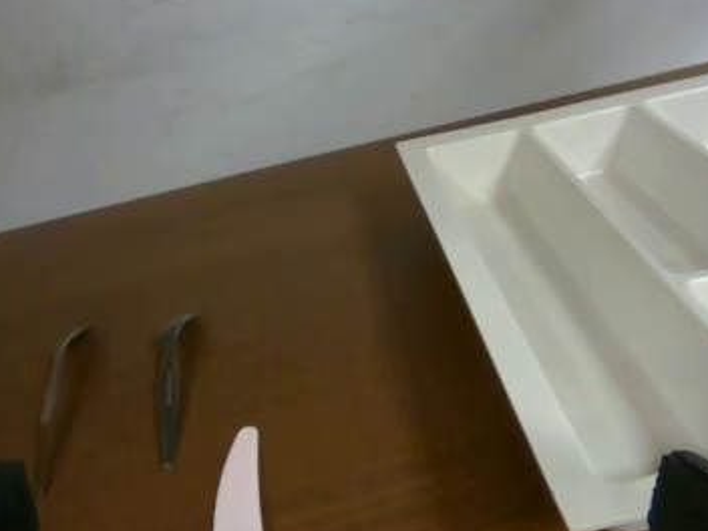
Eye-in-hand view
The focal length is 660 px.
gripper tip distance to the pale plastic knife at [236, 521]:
21.9cm.
